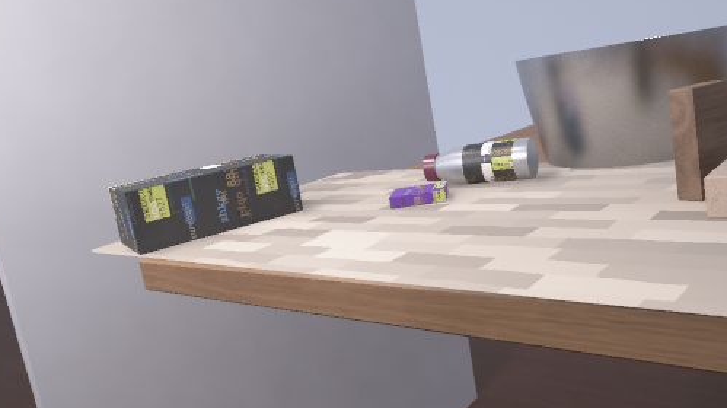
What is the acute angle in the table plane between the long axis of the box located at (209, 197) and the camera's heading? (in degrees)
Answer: Around 61°.
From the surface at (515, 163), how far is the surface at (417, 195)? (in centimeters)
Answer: Around 10.7 centimeters.
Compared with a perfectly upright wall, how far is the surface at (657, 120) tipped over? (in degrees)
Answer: Around 11°.
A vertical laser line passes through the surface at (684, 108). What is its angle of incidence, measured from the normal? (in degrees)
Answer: Around 90°.
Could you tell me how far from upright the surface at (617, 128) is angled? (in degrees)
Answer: Around 11°.
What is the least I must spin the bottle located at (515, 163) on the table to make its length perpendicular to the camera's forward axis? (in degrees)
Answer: Around 29°.
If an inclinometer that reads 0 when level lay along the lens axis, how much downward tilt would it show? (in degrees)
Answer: Around 10°.
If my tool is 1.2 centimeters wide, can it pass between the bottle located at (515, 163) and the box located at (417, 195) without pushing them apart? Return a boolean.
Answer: True
